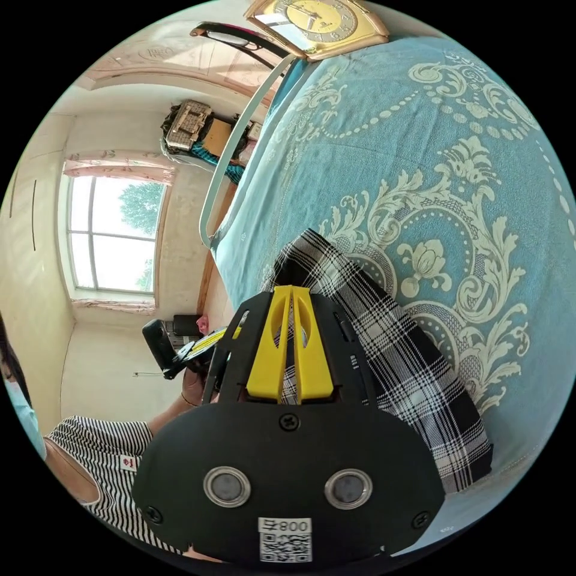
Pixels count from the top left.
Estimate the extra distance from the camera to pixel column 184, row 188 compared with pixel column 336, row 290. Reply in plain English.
Subtracting the depth of pixel column 336, row 290 from that of pixel column 184, row 188 gives 6.8 feet.

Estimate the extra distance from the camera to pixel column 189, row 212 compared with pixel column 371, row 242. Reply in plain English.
Subtracting the depth of pixel column 371, row 242 from that of pixel column 189, row 212 gives 7.9 feet.

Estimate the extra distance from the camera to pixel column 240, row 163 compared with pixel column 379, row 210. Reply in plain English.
Subtracting the depth of pixel column 379, row 210 from that of pixel column 240, row 163 gives 5.1 feet.

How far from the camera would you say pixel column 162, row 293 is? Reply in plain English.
In this image, the depth of pixel column 162, row 293 is roughly 10.9 feet.

